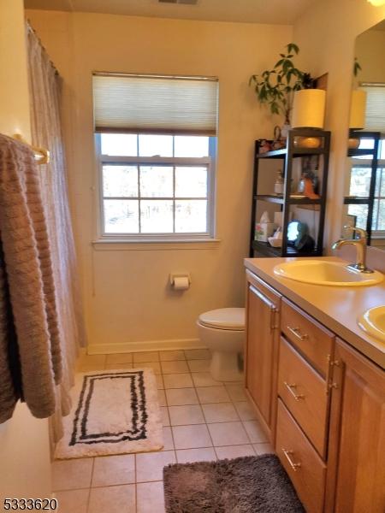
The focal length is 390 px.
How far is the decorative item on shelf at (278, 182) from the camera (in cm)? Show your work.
Edge pixels: (279, 169), (277, 195)
Physical span ≈ 17.1 cm
Span in pixels = √((279 - 277)² + (195 - 169)²) = 26 px
Distance = focal length × physical span / span in pixels = 390 × 17.1 / 26 = 256.5 cm
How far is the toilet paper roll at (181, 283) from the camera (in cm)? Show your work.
Edge pixels: (172, 283), (190, 283)
Physical span ≈ 13.4 cm
Span in pixels = 190 - 172 = 18 px
Distance = focal length × physical span / span in pixels = 390 × 13.4 / 18 = 290.3 cm
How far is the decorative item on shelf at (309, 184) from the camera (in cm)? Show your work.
Edge pixels: (310, 170), (310, 199)
Physical span ≈ 17.8 cm
Span in pixels = 199 - 170 = 29 px
Distance = focal length × physical span / span in pixels = 390 × 17.8 / 29 = 239.4 cm
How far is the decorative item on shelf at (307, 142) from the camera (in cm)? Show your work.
Edge pixels: (293, 142), (321, 142)
Physical span ≈ 16.0 cm
Span in pixels = 321 - 293 = 28 px
Distance = focal length × physical span / span in pixels = 390 × 16.0 / 28 = 222.9 cm
